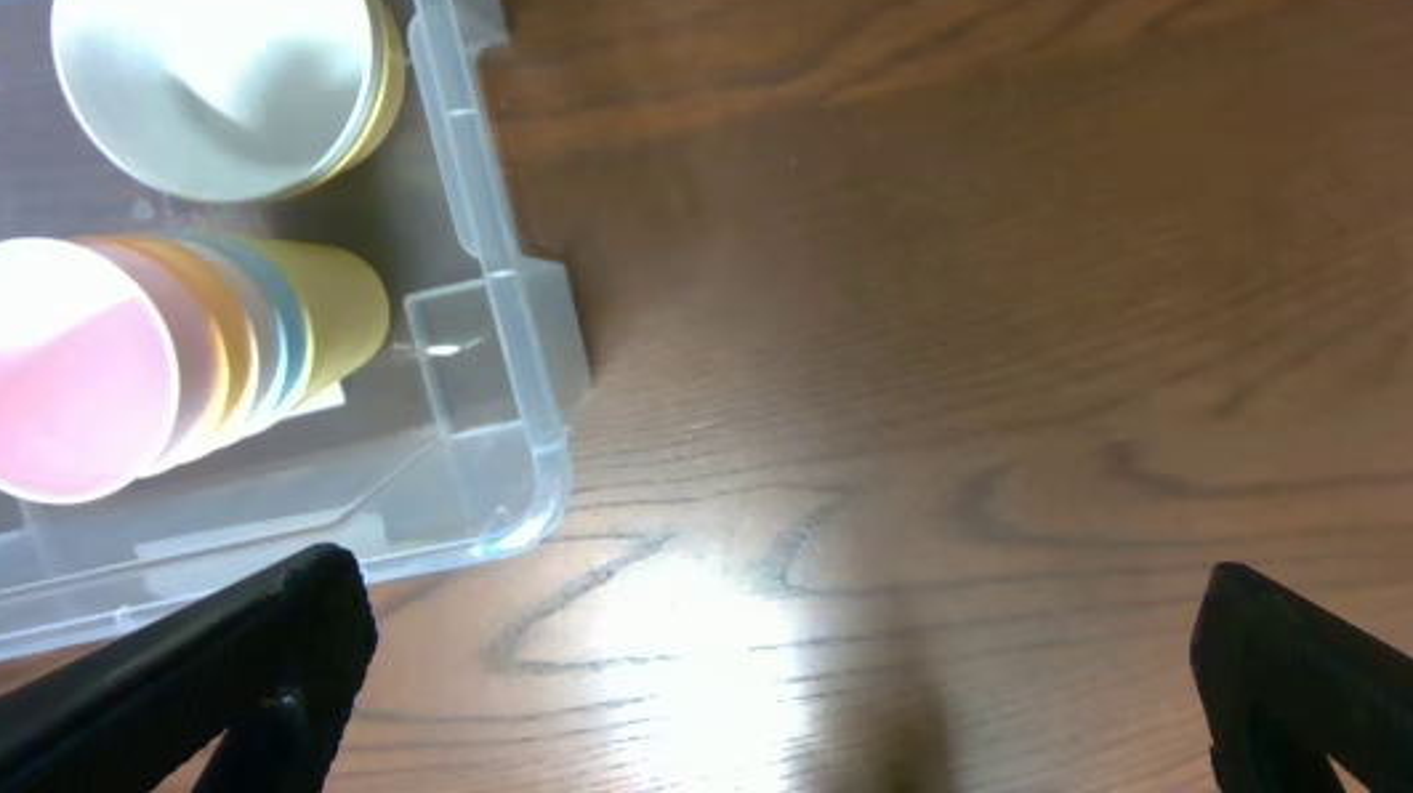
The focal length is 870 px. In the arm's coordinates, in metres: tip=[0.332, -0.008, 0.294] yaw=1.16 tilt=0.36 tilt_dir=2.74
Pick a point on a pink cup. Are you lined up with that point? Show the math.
Pink cup: at (51, 371)
Where the gripper would land: (775, 340)
Error right in the image ≈ -0.207 m
Error up in the image ≈ 0.006 m (as if seen from straight overhead; perspective puts the point's pixel below the landing spot)
Image right, in the arm's axes = (cos(yaw), sin(yaw)) = (cos(1.16), sin(1.16)) = (0.399, 0.917)
Image up, in the arm's axes = (-sin(yaw), cos(yaw)) = (-0.917, 0.399)
Move = error right * image right + error up * image up = -0.207 * (0.399, 0.917) + 0.006 * (-0.917, 0.399) = (-0.088, -0.187) m
New position = tip + move = (0.332, -0.008) + (-0.088, -0.187) = (0.244, -0.195) m
Length of the move = sqrt((-0.088)^2 + (-0.187)^2) = 0.207 m
Lined up (within 0.02 m)? 0.207 >= 0.02, so no
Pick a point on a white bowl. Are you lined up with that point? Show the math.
White bowl: at (211, 11)
Where the gripper would land: (775, 340)
Error right in the image ≈ -0.235 m
Error up in the image ≈ 0.140 m
Image right, in the arm's axes = (cos(yaw), sin(yaw)) = (cos(1.16), sin(1.16)) = (0.399, 0.917)
Image up, in the arm's axes = (-sin(yaw), cos(yaw)) = (-0.917, 0.399)
Move = error right * image right + error up * image up = -0.235 * (0.399, 0.917) + 0.140 * (-0.917, 0.399) = (-0.222, -0.160) m
New position = tip + move = (0.332, -0.008) + (-0.222, -0.160) = (0.110, -0.168) m
Length of the move = sqrt((-0.222)^2 + (-0.160)^2) = 0.274 m
Lined up (within 0.02 m)? 0.274 >= 0.02, so no
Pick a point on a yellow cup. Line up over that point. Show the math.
Yellow cup: at (336, 283)
Where the gripper would land: (775, 340)
Error right in the image ≈ -0.177 m
Error up in the image ≈ 0.028 m
Image right, in the arm's axes = (cos(yaw), sin(yaw)) = (cos(1.16), sin(1.16)) = (0.399, 0.917)
Image up, in the arm's axes = (-sin(yaw), cos(yaw)) = (-0.917, 0.399)
Move = error right * image right + error up * image up = -0.177 * (0.399, 0.917) + 0.028 * (-0.917, 0.399) = (-0.096, -0.151) m
New position = tip + move = (0.332, -0.008) + (-0.096, -0.151) = (0.236, -0.159) m
Length of the move = sqrt((-0.096)^2 + (-0.151)^2) = 0.179 m
Lined up to begin with (within 0.02 m)? 0.179 >= 0.02, so no
